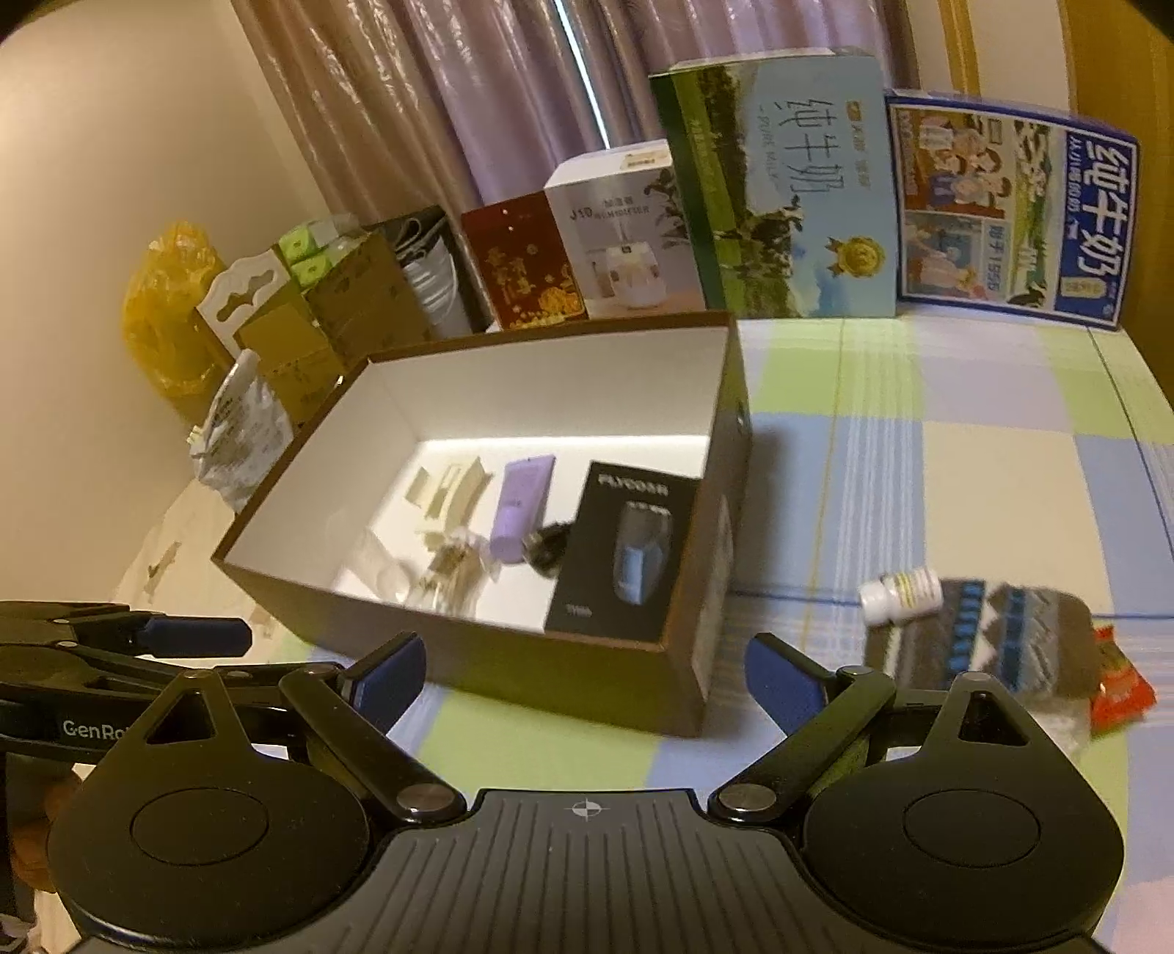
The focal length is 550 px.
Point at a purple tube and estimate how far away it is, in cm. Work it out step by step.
Location: (523, 478)
Edges: (498, 503), (542, 512)
Size in the image = sqrt((542 - 498)^2 + (512 - 503)^2) = 45 px
True size ≈ 3.4 cm
Depth = focal length * true size / size in the image = 550 * 3.4 / 45 = 41.6 cm
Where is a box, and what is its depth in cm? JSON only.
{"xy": [613, 200], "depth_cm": 46.7}
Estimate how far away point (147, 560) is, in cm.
116.6
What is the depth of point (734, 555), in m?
0.335
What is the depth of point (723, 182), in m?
0.419
